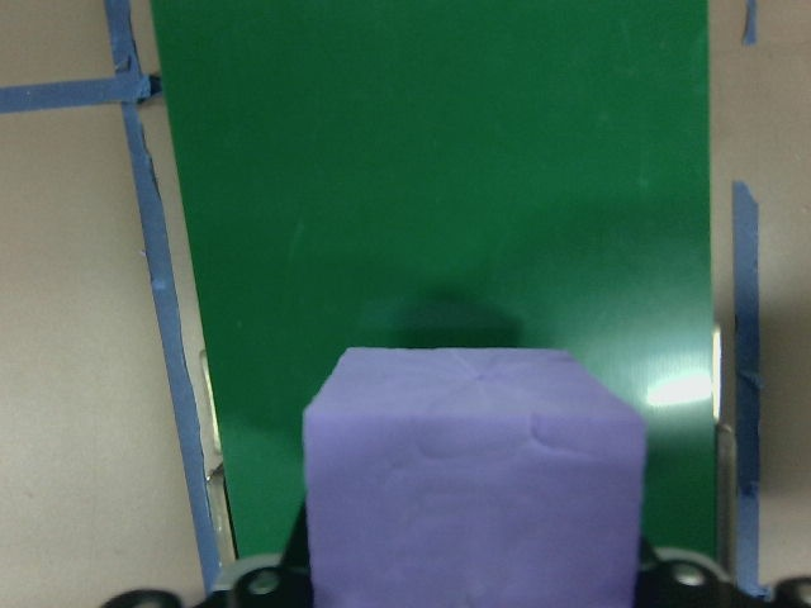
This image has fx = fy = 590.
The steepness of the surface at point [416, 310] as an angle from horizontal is 1 deg.
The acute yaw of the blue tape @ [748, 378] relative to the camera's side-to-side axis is 84 deg.
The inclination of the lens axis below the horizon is 80 deg.
